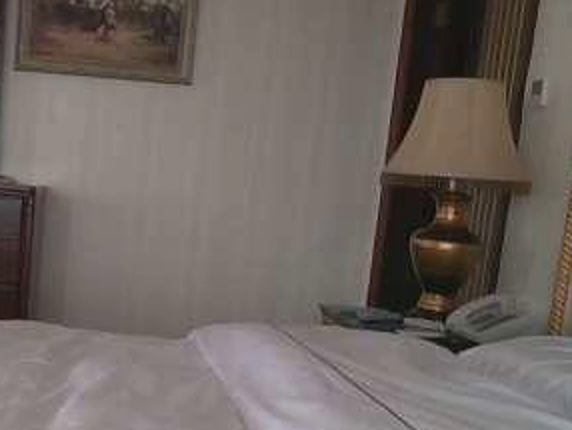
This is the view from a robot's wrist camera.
Operator: What distance separates the surface at (x=551, y=391) from the camera?
Robot: 150 centimetres
Operator: Need the closer of the surface at (x=355, y=67) and the surface at (x=351, y=337) to the camera.
Robot: the surface at (x=351, y=337)
Operator: Which sits further from the lens, the surface at (x=475, y=189) or the surface at (x=415, y=201)?
Robot: the surface at (x=415, y=201)
Operator: Quick one: depth of the surface at (x=167, y=259)?
Robot: 365 centimetres
Operator: How far off is the surface at (x=355, y=67) from the surface at (x=475, y=189)?
Robot: 141 centimetres
Operator: Estimate depth: the surface at (x=379, y=107).
Robot: 384 centimetres
